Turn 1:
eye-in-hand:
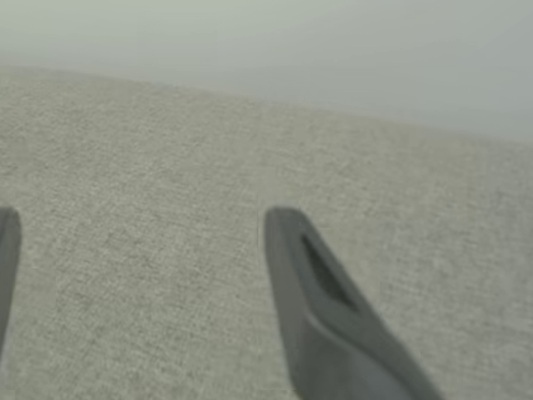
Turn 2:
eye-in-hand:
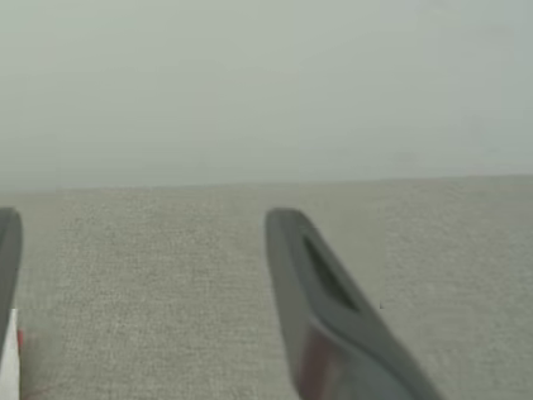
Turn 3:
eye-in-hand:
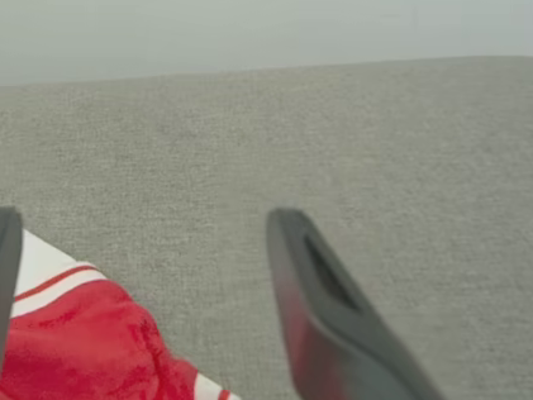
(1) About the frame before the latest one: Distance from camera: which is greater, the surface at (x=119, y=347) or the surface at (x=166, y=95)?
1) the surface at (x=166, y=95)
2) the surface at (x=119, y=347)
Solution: 1) the surface at (x=166, y=95)
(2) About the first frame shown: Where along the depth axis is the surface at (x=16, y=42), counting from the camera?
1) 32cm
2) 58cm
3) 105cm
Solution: 2) 58cm
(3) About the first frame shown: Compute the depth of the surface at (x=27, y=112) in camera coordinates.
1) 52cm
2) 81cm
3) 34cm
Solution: 3) 34cm
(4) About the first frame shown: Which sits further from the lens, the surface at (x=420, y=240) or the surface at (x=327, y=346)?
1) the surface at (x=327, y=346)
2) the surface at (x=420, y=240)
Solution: 2) the surface at (x=420, y=240)
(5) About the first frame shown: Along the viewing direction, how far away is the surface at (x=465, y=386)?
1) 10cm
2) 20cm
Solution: 2) 20cm
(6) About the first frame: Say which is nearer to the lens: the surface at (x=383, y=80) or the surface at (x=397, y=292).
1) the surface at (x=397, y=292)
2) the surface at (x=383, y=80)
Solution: 1) the surface at (x=397, y=292)
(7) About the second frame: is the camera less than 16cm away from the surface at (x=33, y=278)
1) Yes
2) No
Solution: 2) No
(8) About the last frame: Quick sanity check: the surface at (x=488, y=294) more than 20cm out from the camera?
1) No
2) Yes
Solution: 2) Yes
